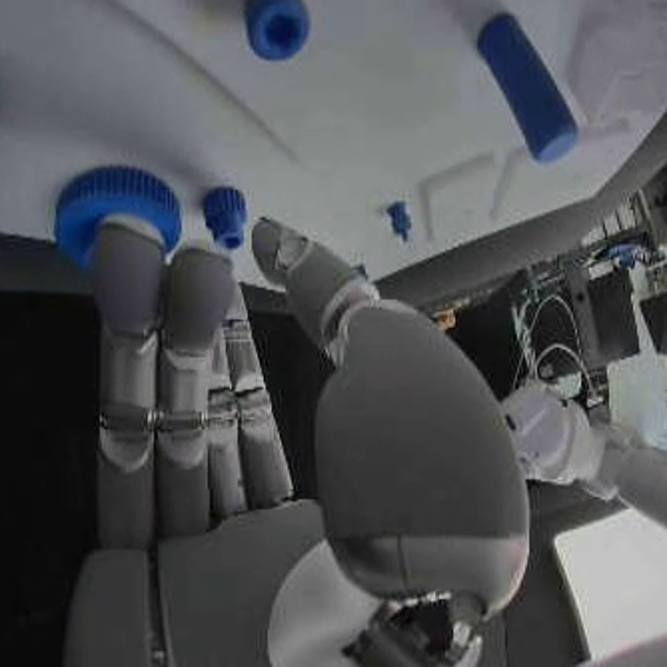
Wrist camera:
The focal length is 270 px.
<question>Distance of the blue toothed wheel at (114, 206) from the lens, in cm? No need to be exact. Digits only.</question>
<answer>8</answer>
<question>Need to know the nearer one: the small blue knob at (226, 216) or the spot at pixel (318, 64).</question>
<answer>spot at pixel (318, 64)</answer>
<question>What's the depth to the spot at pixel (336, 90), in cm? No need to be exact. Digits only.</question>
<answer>8</answer>
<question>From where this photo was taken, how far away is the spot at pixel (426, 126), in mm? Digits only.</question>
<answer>111</answer>
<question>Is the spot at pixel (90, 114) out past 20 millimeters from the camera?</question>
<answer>Yes.</answer>
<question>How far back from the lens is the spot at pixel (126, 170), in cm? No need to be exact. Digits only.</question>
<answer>8</answer>
